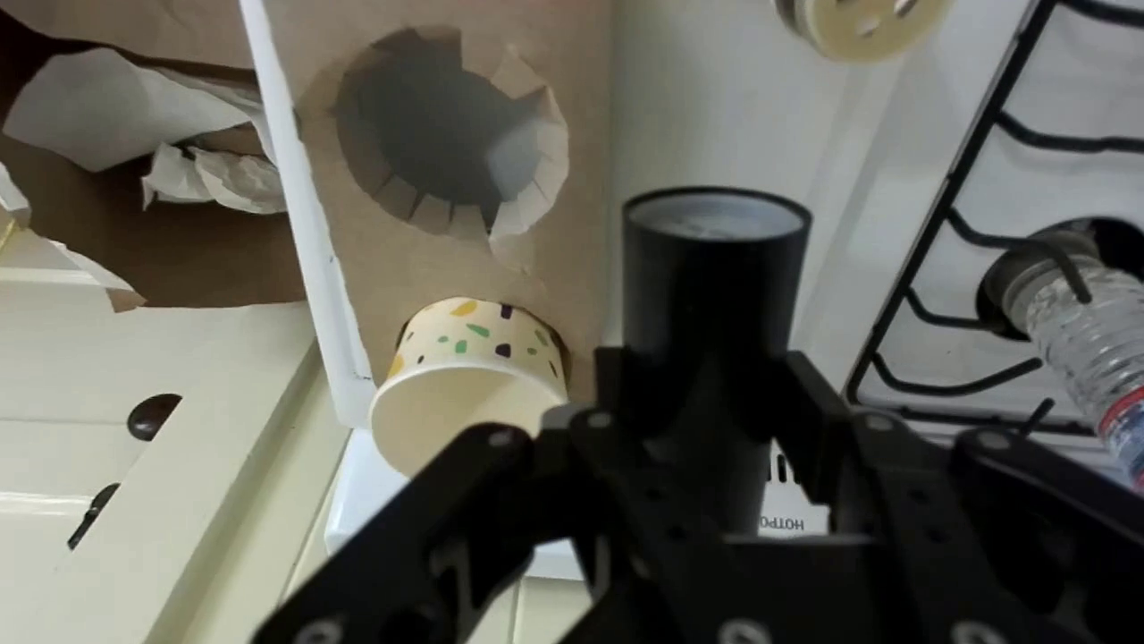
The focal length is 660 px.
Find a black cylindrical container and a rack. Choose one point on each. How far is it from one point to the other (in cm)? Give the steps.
Black cylindrical container: pixel (712, 238), depth ≈ 13.0 cm
Rack: pixel (939, 417), depth ≈ 45.7 cm
Gap across the image ≈ 24.0 cm
Depth gap = 45.7 - 13.0 = 32.7 cm
Total distance = √(gap across the image² + depth gap²) = √(24.0² + 32.7²) = 40.6 cm
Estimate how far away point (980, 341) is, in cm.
43.7
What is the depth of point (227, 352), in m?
0.65
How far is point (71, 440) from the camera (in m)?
0.70
